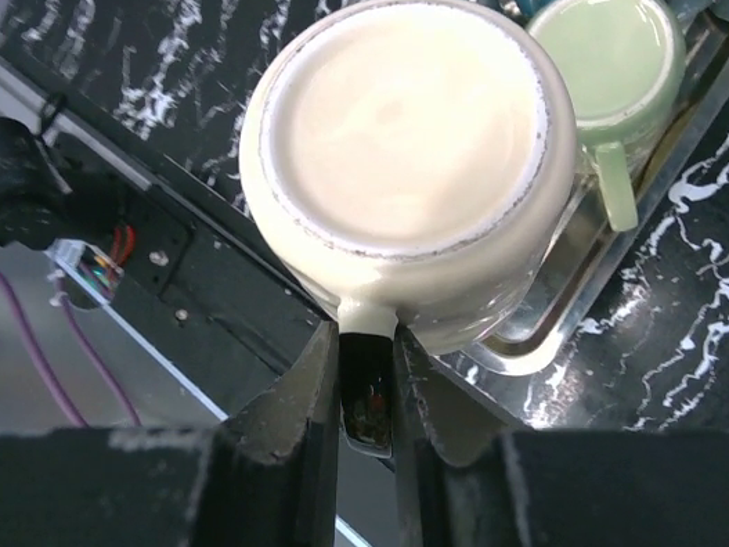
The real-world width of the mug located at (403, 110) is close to 79 millimetres.
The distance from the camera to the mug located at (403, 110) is 129 millimetres.
